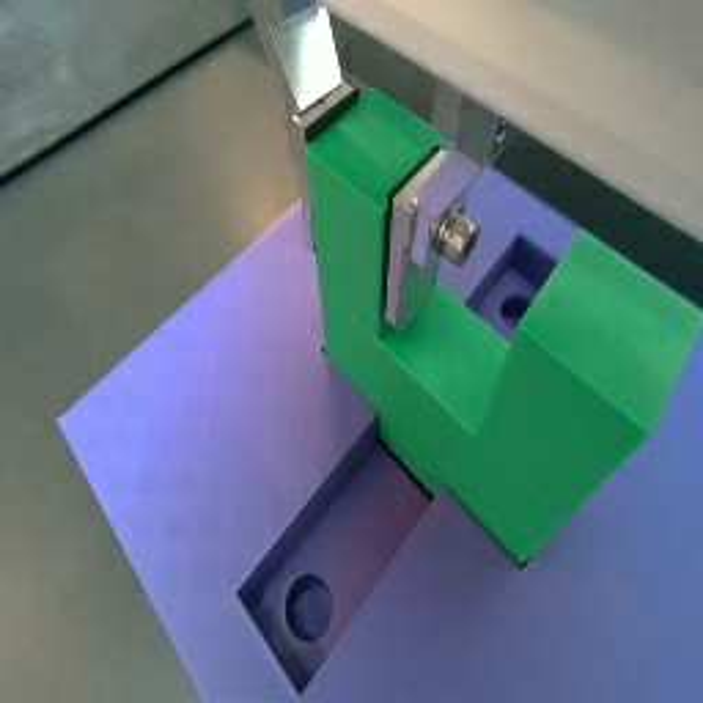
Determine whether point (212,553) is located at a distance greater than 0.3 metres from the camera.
No
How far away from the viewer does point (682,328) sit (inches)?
It's 3.7 inches away.
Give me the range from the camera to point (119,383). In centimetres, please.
Looks like 18.9 centimetres.
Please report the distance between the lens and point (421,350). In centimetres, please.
The depth is 15.0 centimetres.
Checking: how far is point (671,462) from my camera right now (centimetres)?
16.6 centimetres from the camera.
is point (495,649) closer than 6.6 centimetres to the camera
No
